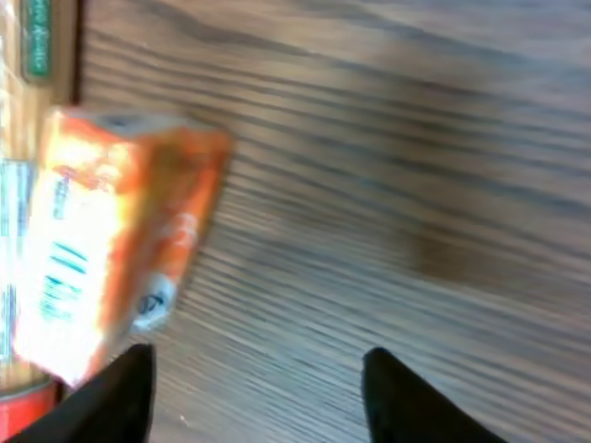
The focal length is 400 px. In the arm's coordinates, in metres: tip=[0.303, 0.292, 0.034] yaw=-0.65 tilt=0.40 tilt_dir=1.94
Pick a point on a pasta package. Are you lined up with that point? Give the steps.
Pasta package: at (111, 201)
Where the gripper would land: (305, 298)
Offset right in the image ≈ -0.034 m
Offset up in the image ≈ 0.040 m
Image right, in the arm's axes = (cos(yaw), sin(yaw)) = (cos(-0.65), sin(-0.65)) = (0.796, -0.605)
Image up, in the arm's axes = (-sin(yaw), cos(yaw)) = (0.605, 0.796)
Move = offset right * image right + offset up * image up = -0.034 * (0.796, -0.605) + 0.040 * (0.605, 0.796) = (-0.003, 0.052) m
Goal = tip + move = (0.303, 0.292) + (-0.003, 0.052) = (0.300, 0.344) m
Length of the move = sqrt((-0.003)^2 + 0.052^2) = 0.052 m
Lined up (within 0.02 m)? 0.052 >= 0.02, so no
